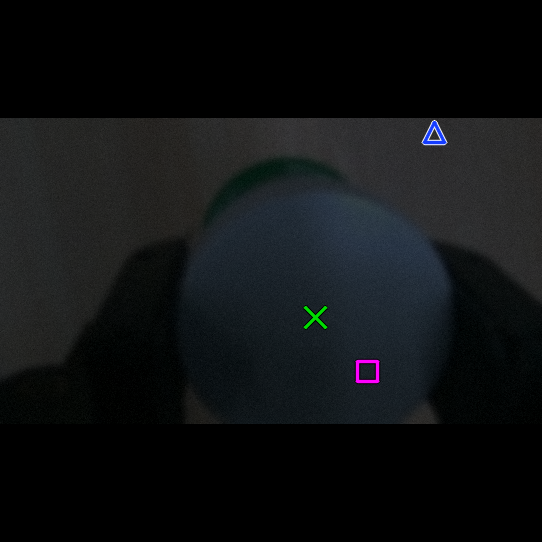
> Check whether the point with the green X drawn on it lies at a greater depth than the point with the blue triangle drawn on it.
no
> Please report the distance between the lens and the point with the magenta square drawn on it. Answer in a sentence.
It's roughly 8.8 cm from the lens.
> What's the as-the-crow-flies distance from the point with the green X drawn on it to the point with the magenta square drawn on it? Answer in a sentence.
That's roughly 1.2 cm.
